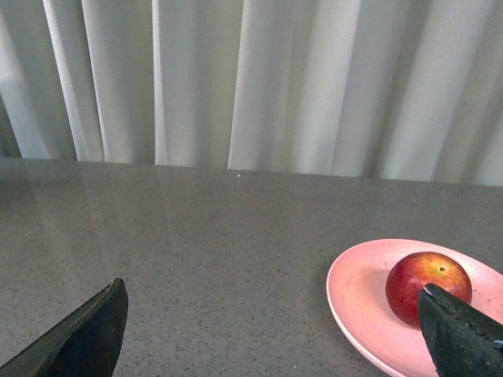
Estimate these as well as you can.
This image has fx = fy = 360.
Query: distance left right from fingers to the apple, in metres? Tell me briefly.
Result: Roughly 0.174 m right for the apple.
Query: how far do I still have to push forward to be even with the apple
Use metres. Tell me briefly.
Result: 0.212 m ahead.
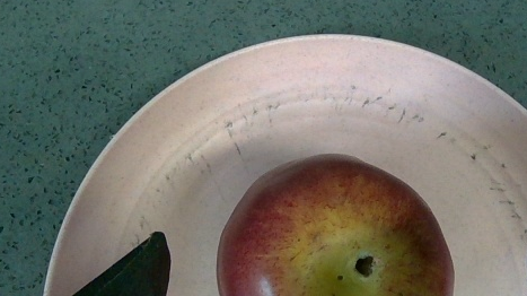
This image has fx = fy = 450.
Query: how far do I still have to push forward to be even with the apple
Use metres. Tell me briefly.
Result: 0.015 m ahead.
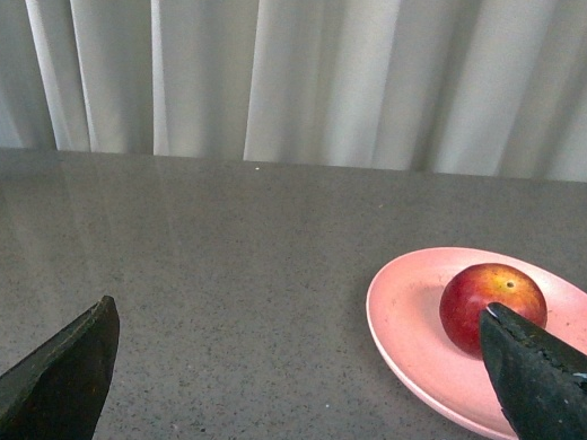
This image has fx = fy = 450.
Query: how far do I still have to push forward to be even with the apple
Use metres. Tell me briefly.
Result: 0.212 m ahead.
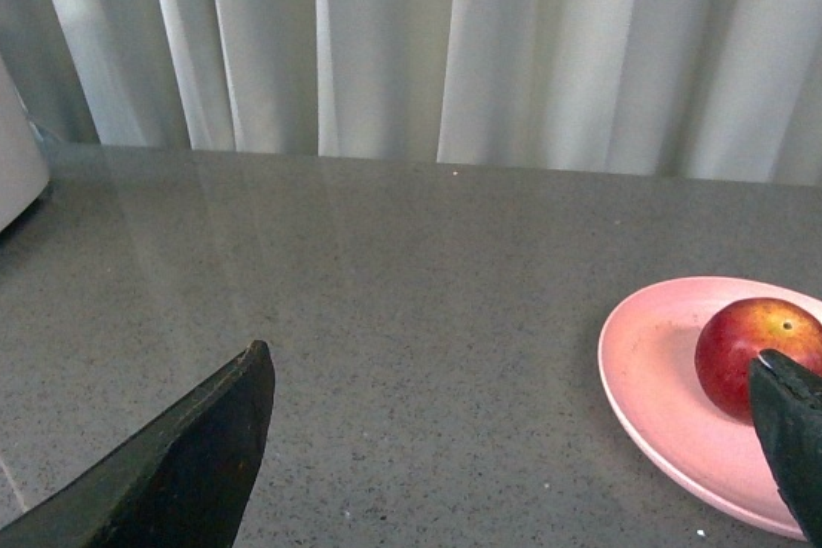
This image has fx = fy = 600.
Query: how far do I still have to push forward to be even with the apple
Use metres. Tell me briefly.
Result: 0.213 m ahead.
